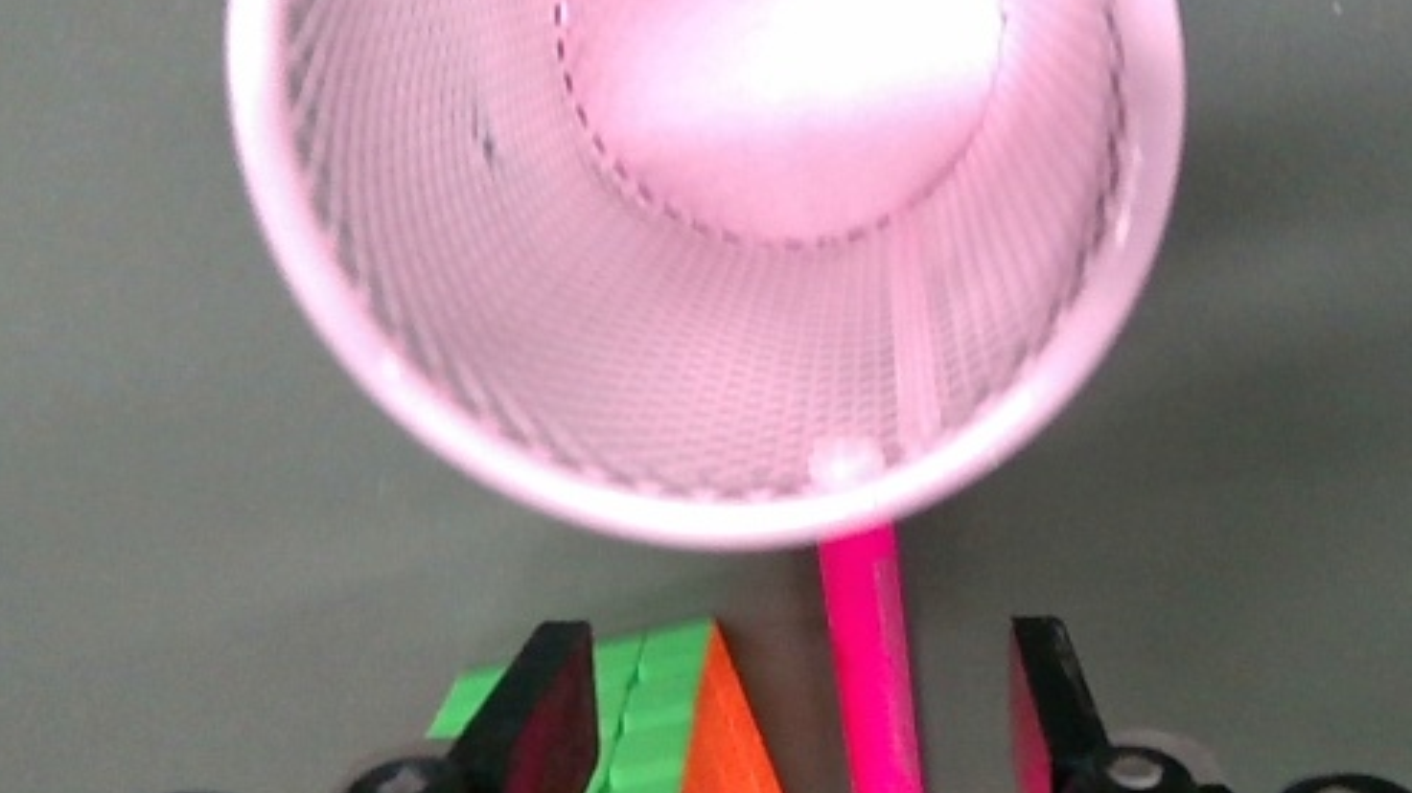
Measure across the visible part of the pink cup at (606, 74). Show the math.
Real span ≈ 8.7 cm
Endpoints: (228, 74), (1183, 74)
Apparent span = 1183 − 228 = 955 px
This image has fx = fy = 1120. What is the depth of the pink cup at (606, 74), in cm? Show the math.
Depth = focal length × real span ÷ apparent span = 1120 × 8.7 ÷ 955 = 10.2 cm
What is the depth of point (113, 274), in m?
0.21
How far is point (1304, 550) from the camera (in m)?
0.23
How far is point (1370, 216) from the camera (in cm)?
20.6
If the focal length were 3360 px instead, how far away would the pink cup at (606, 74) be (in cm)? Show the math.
Depth = focal length × real span ÷ apparent span = 3360 × 8.7 ÷ 955 = 30.6 cm
